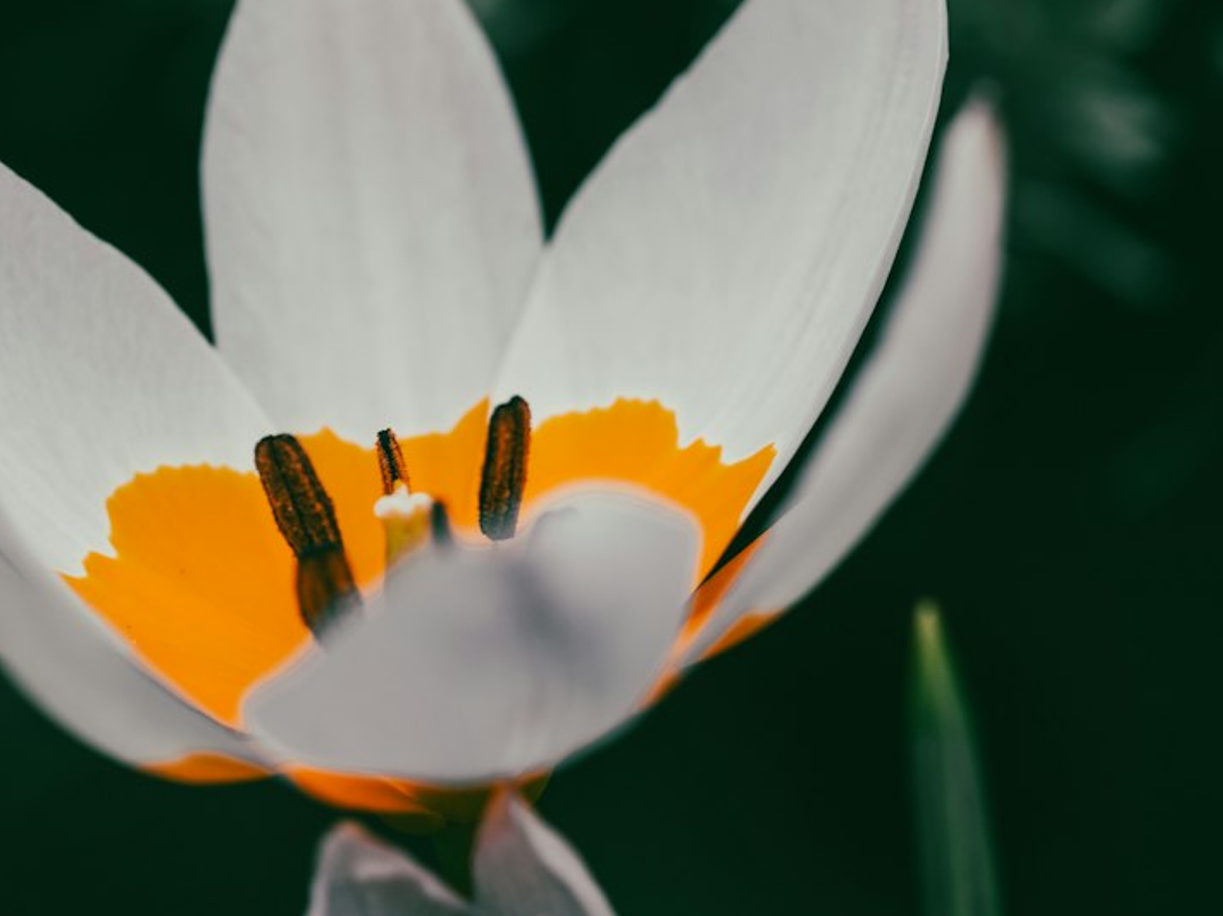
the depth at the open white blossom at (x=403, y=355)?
Roughly 210 mm
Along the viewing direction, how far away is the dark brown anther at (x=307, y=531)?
Roughly 201 mm
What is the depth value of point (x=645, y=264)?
Roughly 203 mm
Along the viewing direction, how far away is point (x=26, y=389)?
Roughly 195 mm
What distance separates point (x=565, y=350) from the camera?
Roughly 207 mm
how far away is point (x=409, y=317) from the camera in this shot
Roughly 211 mm
